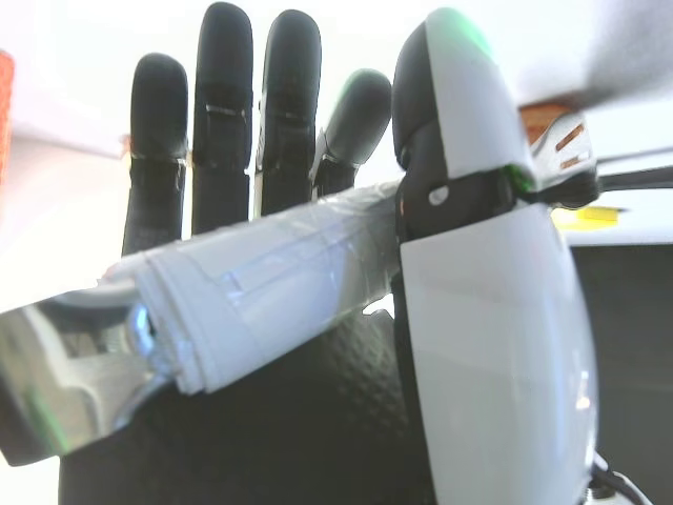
[INFO] the spot at pixel [69, 213] depth estimate (m): 0.283
[INFO] distance the spot at pixel [643, 259] to the spot at pixel [69, 213] (m): 0.843
[INFO] the spot at pixel [643, 259] depth beyond the spot at pixel [11, 195] (m): 0.325
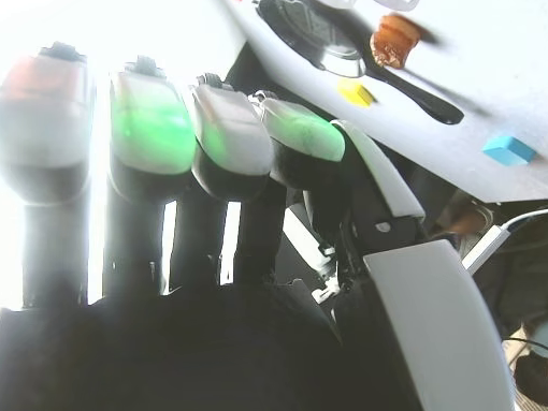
[INFO] the spot at pixel [337, 49] depth estimate (m): 0.470
[INFO] distance the spot at pixel [508, 42] to the spot at pixel [399, 50] (m): 0.098
[INFO] the spot at pixel [376, 91] depth beyond the spot at pixel [508, 42] (m): 0.290
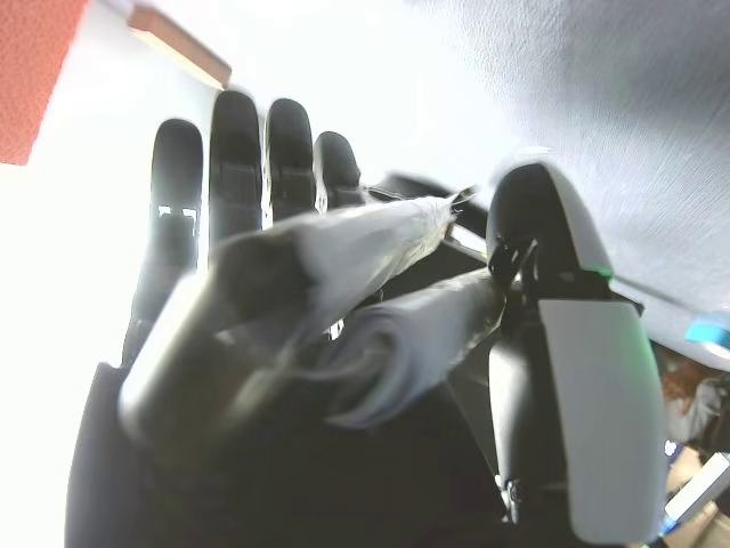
[INFO] the spot at pixel [123, 21] depth estimate (m): 0.248
[INFO] distance the spot at pixel [71, 25] to the spot at pixel [123, 21] (m): 0.154
[INFO] the spot at pixel [229, 63] depth beyond the spot at pixel [71, 25] (m): 0.117
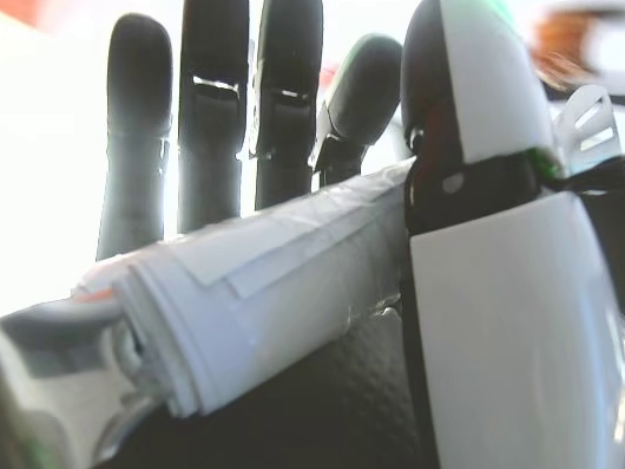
[INFO] the spot at pixel [617, 56] depth estimate (m): 0.253
[INFO] distance the spot at pixel [520, 5] to the spot at pixel [617, 56] (m): 0.089
